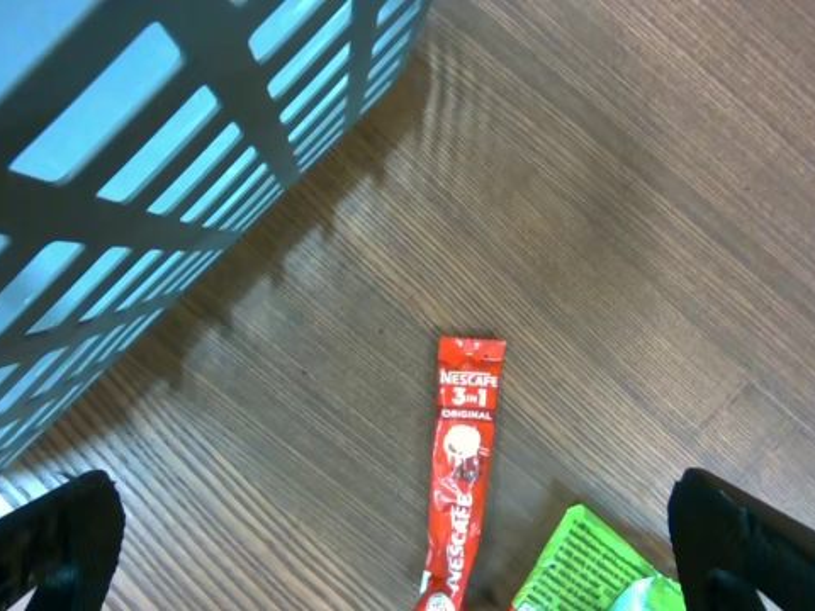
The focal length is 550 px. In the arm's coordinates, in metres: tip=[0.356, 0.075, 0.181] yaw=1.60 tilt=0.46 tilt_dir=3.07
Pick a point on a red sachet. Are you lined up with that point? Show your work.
Red sachet: pixel (471, 357)
Spot straight below the gripper: (379, 373)
Gap right in the image ≈ 0.046 m
Gap up in the image ≈ 0.010 m
Image right, in the arm's axes = (cos(yaw), sin(yaw)) = (cos(1.60), sin(1.60)) = (-0.029, 1.000)
Image up, in the arm's axes = (-sin(yaw), cos(yaw)) = (-1.000, -0.029)
Move = gap right × image right + gap up × image up = 0.046 × (-0.029, 1.000) + 0.010 × (-1.000, -0.029) = (-0.011, 0.046) m
Target = tip + move = (0.356, 0.075) + (-0.011, 0.046) = (0.345, 0.121) m
Length of the move = √((-0.011)² + 0.046²) = 0.047 m
Lined up (within 0.02 m)? 0.047 ≥ 0.02, so no
